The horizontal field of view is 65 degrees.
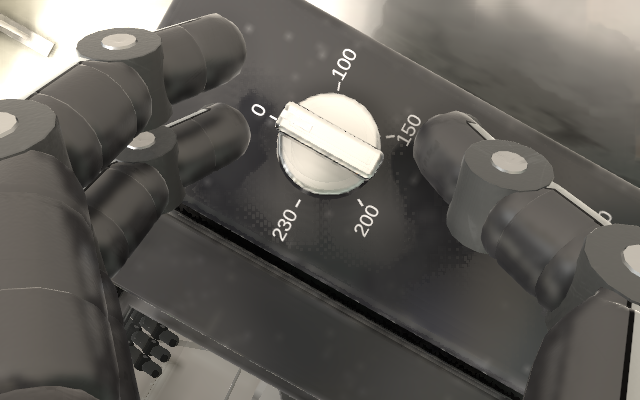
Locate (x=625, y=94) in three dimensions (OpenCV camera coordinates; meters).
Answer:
(0.132, -0.046, 0.218)

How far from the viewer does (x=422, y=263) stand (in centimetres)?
15.9

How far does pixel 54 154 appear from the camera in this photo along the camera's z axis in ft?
0.243

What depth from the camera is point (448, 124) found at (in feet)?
0.407

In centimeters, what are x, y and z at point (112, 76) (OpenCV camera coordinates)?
(-3.7, -2.2, 9.0)

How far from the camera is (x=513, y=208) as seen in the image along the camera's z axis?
103mm

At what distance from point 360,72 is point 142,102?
0.267ft

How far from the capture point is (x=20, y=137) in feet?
0.233

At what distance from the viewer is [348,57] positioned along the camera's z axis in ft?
0.518

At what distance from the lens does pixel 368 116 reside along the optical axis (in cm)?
14.4

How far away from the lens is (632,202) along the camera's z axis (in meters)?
0.158

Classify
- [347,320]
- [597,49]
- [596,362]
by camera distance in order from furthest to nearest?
[597,49]
[347,320]
[596,362]

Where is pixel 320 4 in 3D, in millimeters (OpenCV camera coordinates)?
(0, -121, 312)

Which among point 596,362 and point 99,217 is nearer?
point 596,362

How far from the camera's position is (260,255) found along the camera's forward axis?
17.1 cm

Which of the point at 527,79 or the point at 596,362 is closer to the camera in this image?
the point at 596,362

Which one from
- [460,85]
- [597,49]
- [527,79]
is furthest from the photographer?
[460,85]

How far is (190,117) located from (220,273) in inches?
2.16

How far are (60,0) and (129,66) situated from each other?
0.512m

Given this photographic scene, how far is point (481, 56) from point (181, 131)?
0.191 metres

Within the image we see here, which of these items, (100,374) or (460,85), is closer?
(100,374)

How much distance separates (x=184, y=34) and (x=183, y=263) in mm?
76

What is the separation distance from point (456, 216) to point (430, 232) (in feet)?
0.138
